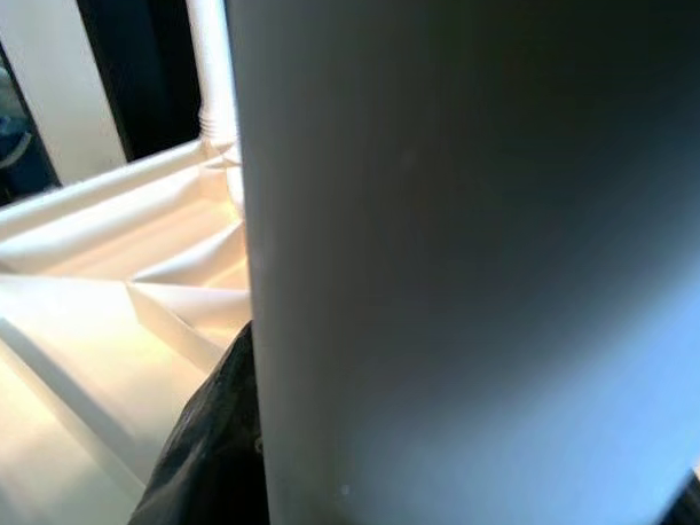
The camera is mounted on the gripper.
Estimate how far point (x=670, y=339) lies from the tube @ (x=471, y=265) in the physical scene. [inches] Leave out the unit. 1.1
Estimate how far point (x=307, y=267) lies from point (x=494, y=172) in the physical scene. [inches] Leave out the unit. 0.9
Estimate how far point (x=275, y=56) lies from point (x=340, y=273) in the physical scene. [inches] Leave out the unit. 0.9
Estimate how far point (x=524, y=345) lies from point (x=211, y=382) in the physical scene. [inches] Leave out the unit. 1.9
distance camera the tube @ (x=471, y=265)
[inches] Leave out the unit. 1.9
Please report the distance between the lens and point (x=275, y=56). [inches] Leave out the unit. 1.8
